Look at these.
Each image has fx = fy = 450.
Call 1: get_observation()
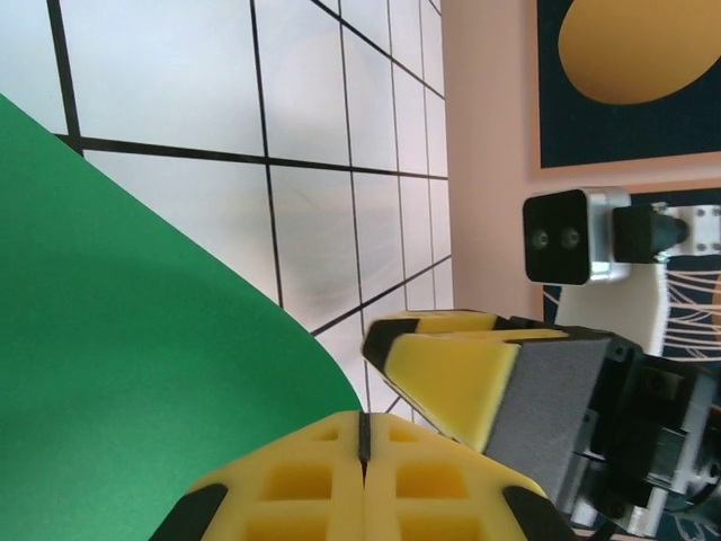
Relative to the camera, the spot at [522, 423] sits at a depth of 135 millimeters.
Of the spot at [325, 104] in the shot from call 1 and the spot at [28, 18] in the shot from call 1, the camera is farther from the spot at [325, 104] in the shot from call 1.
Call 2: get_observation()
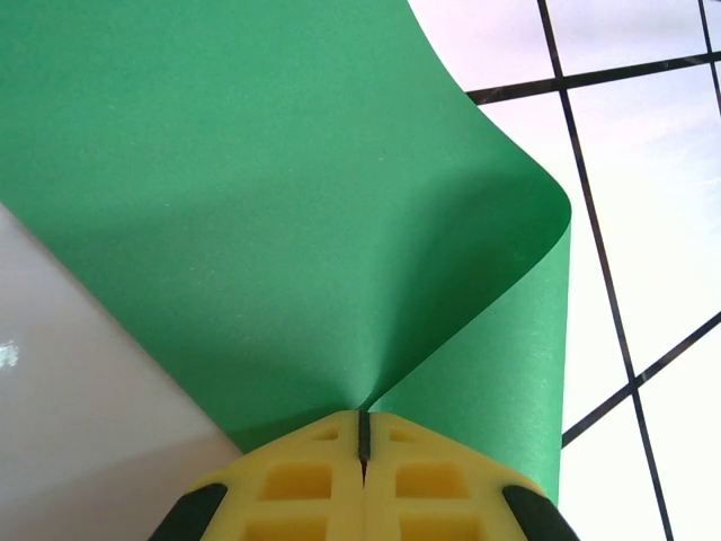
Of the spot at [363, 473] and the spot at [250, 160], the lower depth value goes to the spot at [363, 473].
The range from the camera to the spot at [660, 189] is 160 millimeters.
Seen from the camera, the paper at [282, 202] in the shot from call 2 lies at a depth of 91 millimeters.
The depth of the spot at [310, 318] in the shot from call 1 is 266 millimeters.
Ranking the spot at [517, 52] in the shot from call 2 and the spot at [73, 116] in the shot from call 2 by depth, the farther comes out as the spot at [517, 52] in the shot from call 2.
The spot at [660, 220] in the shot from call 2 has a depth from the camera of 159 millimeters.
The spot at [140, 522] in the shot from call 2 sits 76 millimeters from the camera.
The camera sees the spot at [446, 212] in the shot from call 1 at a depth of 571 millimeters.
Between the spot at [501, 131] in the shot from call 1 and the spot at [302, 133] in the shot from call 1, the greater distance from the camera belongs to the spot at [501, 131] in the shot from call 1.
